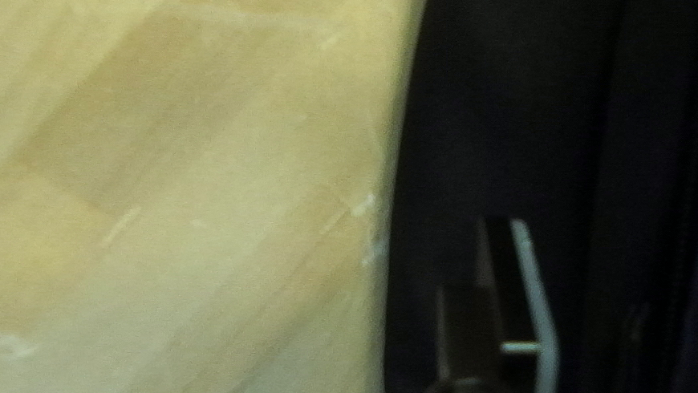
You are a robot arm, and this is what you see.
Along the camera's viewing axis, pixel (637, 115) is 185 mm out.
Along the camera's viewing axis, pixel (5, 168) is 164 mm out.
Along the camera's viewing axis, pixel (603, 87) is 193 mm out.
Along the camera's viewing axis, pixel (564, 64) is 191 mm out.
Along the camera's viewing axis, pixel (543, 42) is 190 mm out.
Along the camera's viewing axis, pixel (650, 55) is 181 mm out.
